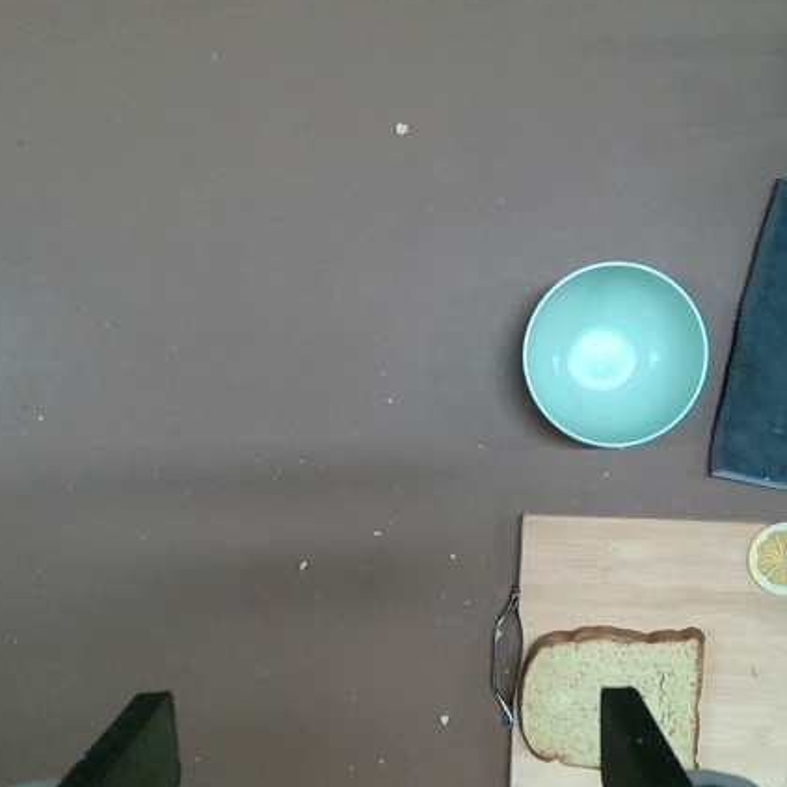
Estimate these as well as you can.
To grab the bread near (572, 666), should the gripper head right or left in the camera's view?
Right.

If you pull the cutting board near (626, 573) toward the centre of the photo, on which side of it are you, left or right?
Left.

